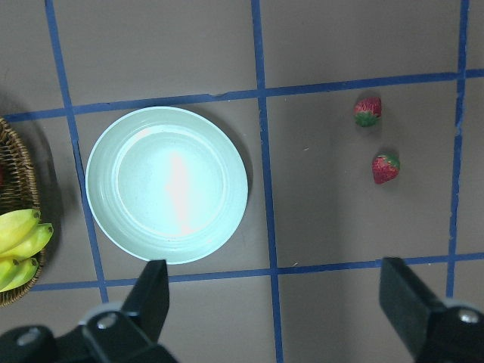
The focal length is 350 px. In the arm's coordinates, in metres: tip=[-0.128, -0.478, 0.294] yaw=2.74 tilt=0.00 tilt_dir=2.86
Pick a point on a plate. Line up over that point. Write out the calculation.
Plate: pixel (167, 177)
Spot straight below the gripper: (261, 163)
Error right in the image ≈ -0.119 m
Error up in the image ≈ -0.016 m
Image right, in the arm's axes = (cos(yaw), sin(yaw)) = (cos(2.74), sin(2.74)) = (-0.920, 0.391)
Image up, in the arm's axes = (-sin(yaw), cos(yaw)) = (-0.391, -0.920)
Move = error right × image right + error up × image up = -0.119 × (-0.920, 0.391) + (-0.016) × (-0.391, -0.920) = (0.116, -0.032) m
Target = tip + move = (-0.128, -0.478) + (0.116, -0.032) = (-0.012, -0.510) m
Distance to move = √(0.116² + (-0.032)²) = 0.120 m
Lined up to begin with (within 0.02 m)? 0.120 ≥ 0.02, so no
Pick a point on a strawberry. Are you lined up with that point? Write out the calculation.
Strawberry: pixel (368, 107)
Spot straight below the gripper: (261, 163)
Error right in the image ≈ 0.121 m
Error up in the image ≈ 0.066 m
Image right, in the arm's axes = (cos(yaw), sin(yaw)) = (cos(2.74), sin(2.74)) = (-0.920, 0.391)
Image up, in the arm's axes = (-sin(yaw), cos(yaw)) = (-0.391, -0.920)
Move = error right × image right + error up × image up = 0.121 × (-0.920, 0.391) + 0.066 × (-0.391, -0.920) = (-0.137, -0.013) m
Target = tip + move = (-0.128, -0.478) + (-0.137, -0.013) = (-0.265, -0.491) m
Distance to move = √((-0.137)² + (-0.013)²) = 0.138 m
Lined up (within 0.02 m)? 0.138 ≥ 0.02, so no
